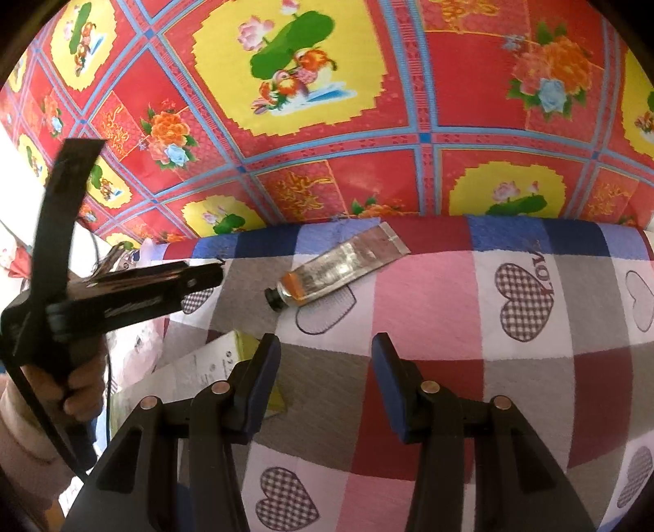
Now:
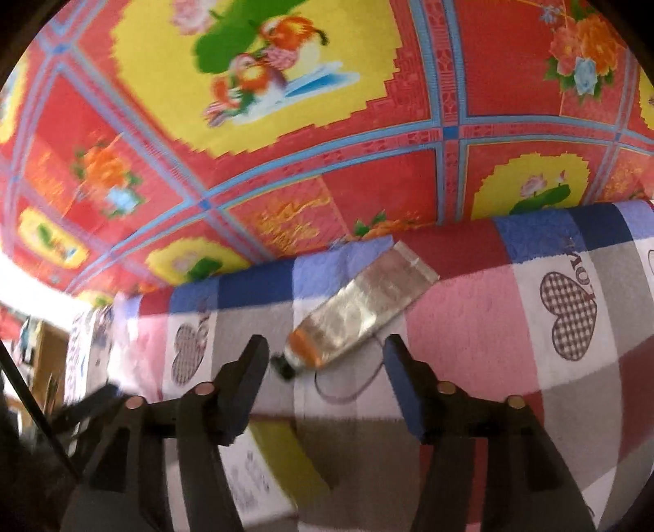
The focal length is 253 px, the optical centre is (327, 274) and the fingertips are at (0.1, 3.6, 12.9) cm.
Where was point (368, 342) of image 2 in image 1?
[342, 289]
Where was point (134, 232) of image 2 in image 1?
[179, 183]
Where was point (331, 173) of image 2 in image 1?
[335, 159]
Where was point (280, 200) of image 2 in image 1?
[296, 175]
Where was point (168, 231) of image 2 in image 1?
[208, 186]
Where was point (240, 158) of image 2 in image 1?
[272, 139]
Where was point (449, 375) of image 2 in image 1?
[401, 328]
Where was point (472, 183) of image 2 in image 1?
[447, 181]
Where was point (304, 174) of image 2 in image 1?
[315, 157]
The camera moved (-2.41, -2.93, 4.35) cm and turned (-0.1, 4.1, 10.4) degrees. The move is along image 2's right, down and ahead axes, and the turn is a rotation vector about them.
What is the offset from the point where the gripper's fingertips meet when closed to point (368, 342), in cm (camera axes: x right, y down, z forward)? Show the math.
In image 1: (342, 289)
Lens distortion: small
Corrected for the turn = (342, 289) rotated by (0.1, -4.1, -10.4) degrees = (326, 287)
Disparity in y = 287 - 342 = -55 px
Pixels from centre = 287 - 274 = 13 px
Depth = (focal length × move down - pixels from centre × move ahead) / disparity = (253 × (-2.93) - 13 × 4.35) / (-55) = (-741.29 - 56.55) / (-55) = -797.84 / (-55) = 14.5 cm
Right of the camera = (x - centre x) × depth / focal length = (368 - 327) × 14.5 / 253 = 2.3 cm
Down from the camera = (y - centre y) × depth / focal length = (342 - 274) × 14.5 / 253 = 3.9 cm
Offset = (right, down, depth) - fingertips = (2.3, 3.9, 14.5) - (0.1, 3.6, 12.9) = (2.2, 0.3, 1.6) cm
Between the fingers? maybe
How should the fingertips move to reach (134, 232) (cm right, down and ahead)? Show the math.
In image 1: (179, 183)
Lens distortion: too large to triangulate
Depth ≈ 16.1 cm
Right of the camera ≈ -16.0 cm
Down from the camera ≈ -3.5 cm
Offset = (right, down, depth) - fingertips = (-16.0, -3.5, 16.1) - (0.1, 3.6, 12.9) = (-16.1, -7.1, 3.2) cm
Between the fingers? no
